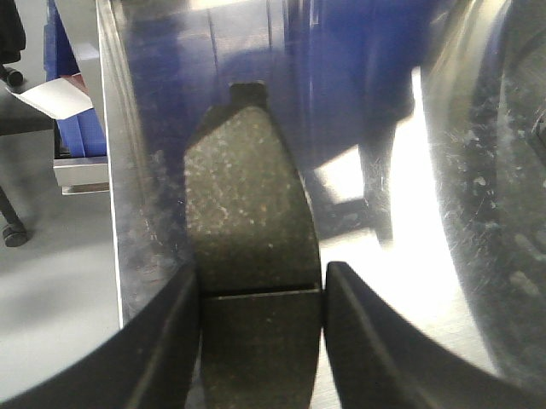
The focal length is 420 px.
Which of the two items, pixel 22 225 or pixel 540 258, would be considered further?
pixel 22 225

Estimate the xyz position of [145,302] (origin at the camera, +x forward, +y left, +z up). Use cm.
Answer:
(30.1, 8.3, -8.4)

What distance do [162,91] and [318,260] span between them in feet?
1.14

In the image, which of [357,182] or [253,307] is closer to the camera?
[253,307]

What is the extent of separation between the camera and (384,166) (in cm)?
39.3

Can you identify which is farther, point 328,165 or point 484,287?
point 328,165

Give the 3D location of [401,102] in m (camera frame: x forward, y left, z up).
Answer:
(0.444, -0.146, 0.086)

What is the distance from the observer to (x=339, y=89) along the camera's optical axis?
0.45 meters

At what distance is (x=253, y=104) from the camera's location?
0.369 feet

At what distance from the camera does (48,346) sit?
3.536 ft

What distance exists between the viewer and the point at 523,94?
1.559 feet

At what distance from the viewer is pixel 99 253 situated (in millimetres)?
1238

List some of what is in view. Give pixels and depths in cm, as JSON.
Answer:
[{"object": "steel tabletop", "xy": [409, 256], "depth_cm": 34.4}]

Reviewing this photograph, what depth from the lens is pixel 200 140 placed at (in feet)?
0.36

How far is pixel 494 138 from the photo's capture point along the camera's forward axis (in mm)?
430

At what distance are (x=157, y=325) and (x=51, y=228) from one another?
133.1 centimetres

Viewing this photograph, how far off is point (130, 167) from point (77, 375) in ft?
1.02

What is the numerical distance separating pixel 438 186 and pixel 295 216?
31.8 cm
